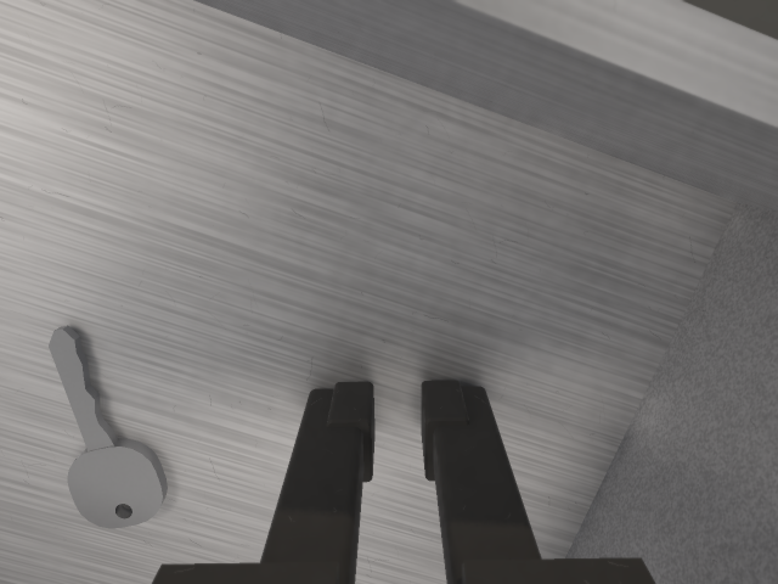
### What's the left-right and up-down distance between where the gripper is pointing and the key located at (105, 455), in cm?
Approximately 6.7 cm left and 0.9 cm down.

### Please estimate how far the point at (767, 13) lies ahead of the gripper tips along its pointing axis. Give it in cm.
Something like 1.0 cm.

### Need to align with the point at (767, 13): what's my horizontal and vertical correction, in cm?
Slide 7.7 cm right and 8.6 cm up.

